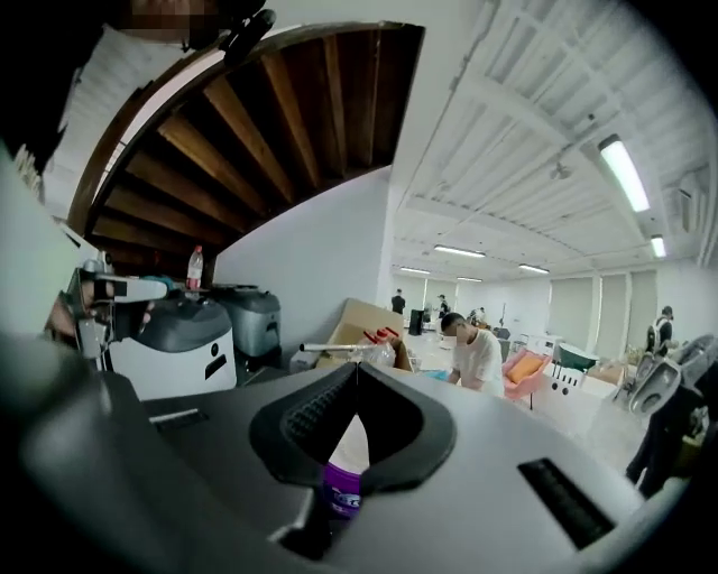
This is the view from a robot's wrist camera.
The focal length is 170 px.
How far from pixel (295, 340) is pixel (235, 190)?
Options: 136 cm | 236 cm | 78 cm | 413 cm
136 cm
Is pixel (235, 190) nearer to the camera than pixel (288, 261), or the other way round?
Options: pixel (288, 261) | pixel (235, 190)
pixel (235, 190)
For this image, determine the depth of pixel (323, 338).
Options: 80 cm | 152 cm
152 cm
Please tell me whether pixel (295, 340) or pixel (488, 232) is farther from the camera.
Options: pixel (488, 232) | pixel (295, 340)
pixel (488, 232)
